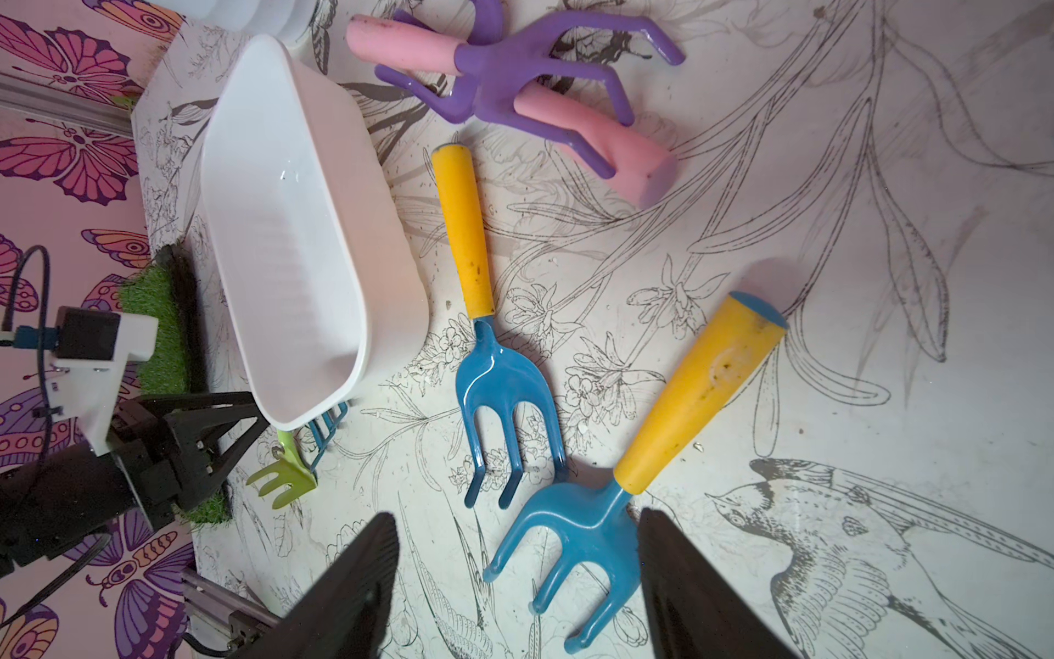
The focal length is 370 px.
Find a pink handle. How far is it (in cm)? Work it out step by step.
Position in the image: (645, 166)
Endpoints: (524, 87), (668, 190)
Size in the image = sqrt((668 - 524)^2 + (190 - 87)^2) = 177 px
Actual size: about 8.5 cm
Depth = focal length * actual size / size in the image = 370 * 8.5 / 177 = 17.8 cm
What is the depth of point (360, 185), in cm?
24.6
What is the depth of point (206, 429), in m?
0.284
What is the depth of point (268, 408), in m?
0.282
